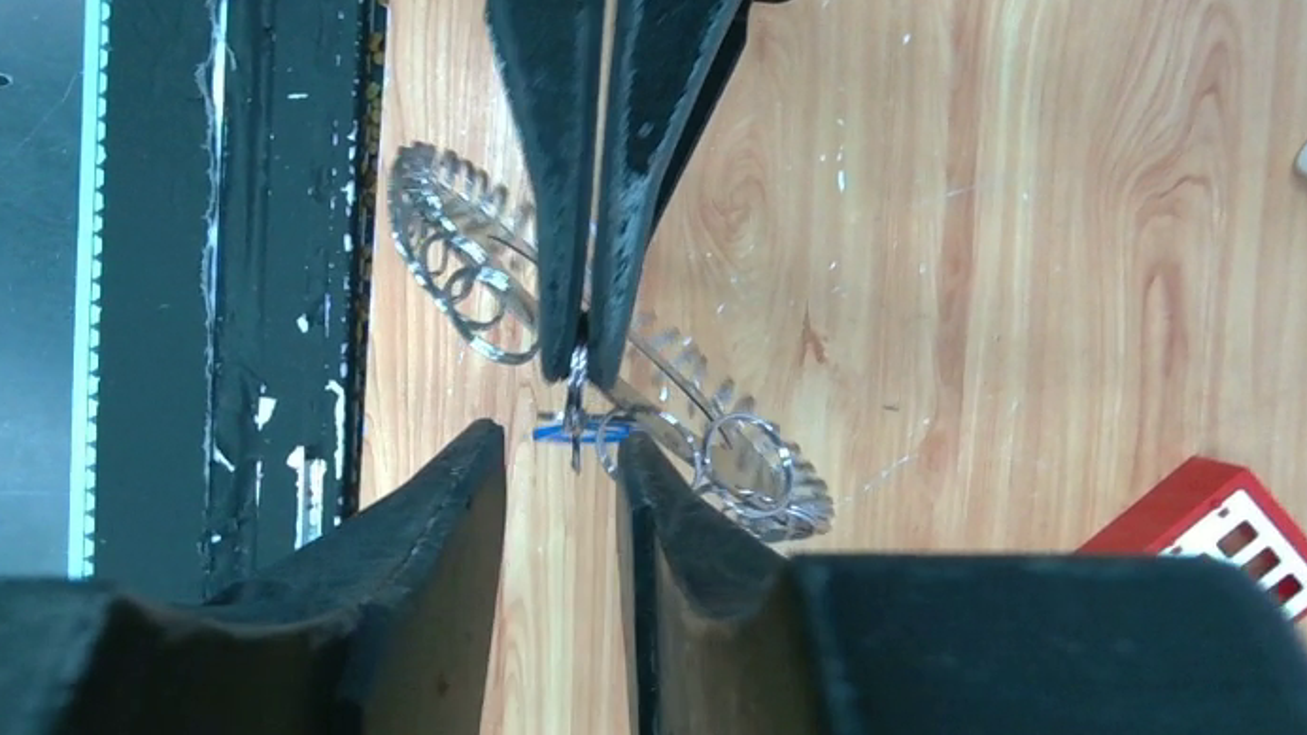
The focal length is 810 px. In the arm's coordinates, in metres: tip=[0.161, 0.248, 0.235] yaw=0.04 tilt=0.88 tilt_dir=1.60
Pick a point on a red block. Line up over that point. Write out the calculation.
Red block: at (1207, 512)
Spot straight below the gripper: (574, 388)
Offset right in the image ≈ 0.263 m
Offset up in the image ≈ -0.051 m
Image right, in the arm's axes = (cos(yaw), sin(yaw)) = (cos(0.04), sin(0.04)) = (0.999, 0.040)
Image up, in the arm's axes = (-sin(yaw), cos(yaw)) = (-0.040, 0.999)
Move = offset right · image right + offset up · image up = 0.263 · (0.999, 0.040) + (-0.051) · (-0.040, 0.999) = (0.265, -0.040) m
Goal = tip + move = (0.161, 0.248) + (0.265, -0.040) = (0.426, 0.208) m
Distance to move = √(0.265² + (-0.040)²) = 0.268 m
Lined up to begin with (within 0.02 m)? 0.268 ≥ 0.02, so no
